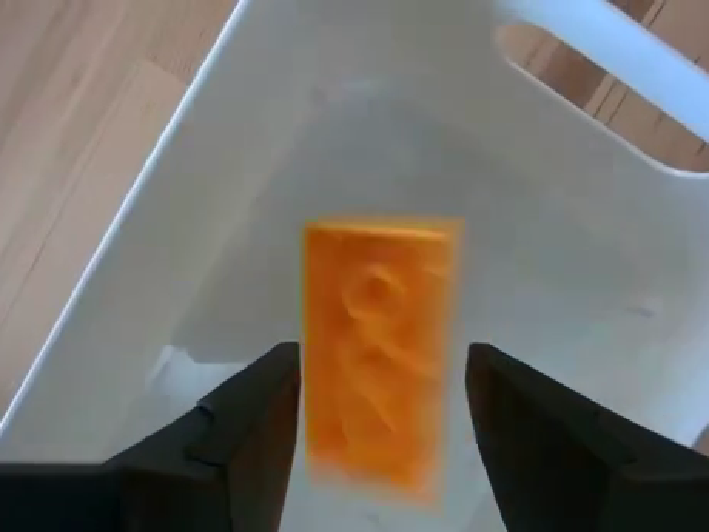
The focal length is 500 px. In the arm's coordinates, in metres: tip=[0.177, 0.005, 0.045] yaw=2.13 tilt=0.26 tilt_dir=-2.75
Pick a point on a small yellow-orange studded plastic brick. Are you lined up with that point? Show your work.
Small yellow-orange studded plastic brick: at (378, 262)
Spot straight below the gripper: (392, 369)
Offset right in the picture ≈ -0.003 m
Offset up in the picture ≈ 0.023 m
Picture right, in the arm's axes = (cos(yaw), sin(yaw)) = (cos(2.13), sin(2.13)) = (-0.531, 0.848)
Picture up, in the arm's axes = (-sin(yaw), cos(yaw)) = (-0.848, -0.531)
Move = offset right * picture right + offset up * picture up = -0.003 * (-0.531, 0.848) + 0.023 * (-0.848, -0.531) = (-0.018, -0.015) m
New position = tip + move = (0.177, 0.005) + (-0.018, -0.015) = (0.159, -0.010) m
Length of the move = sqrt((-0.018)^2 + (-0.015)^2) = 0.023 m
Lined up (within 0.02 m)? 0.023 >= 0.02, so no
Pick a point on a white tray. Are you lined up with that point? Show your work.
White tray: at (648, 270)
Spot straight below the gripper: (392, 369)
Offset right in the picture ≈ 0.097 m
Offset up in the picture ≈ 0.017 m
Picture right, in the arm's axes = (cos(yaw), sin(yaw)) = (cos(2.13), sin(2.13)) = (-0.531, 0.848)
Picture up, in the arm's axes = (-sin(yaw), cos(yaw)) = (-0.848, -0.531)
Move = offset right * picture right + offset up * picture up = 0.097 * (-0.531, 0.848) + 0.017 * (-0.848, -0.531) = (-0.066, 0.073) m
New position = tip + move = (0.177, 0.005) + (-0.066, 0.073) = (0.111, 0.078) m
Length of the move = sqrt((-0.066)^2 + 0.073^2) = 0.098 m
Lined up (within 0.02 m)? 0.098 >= 0.02, so no
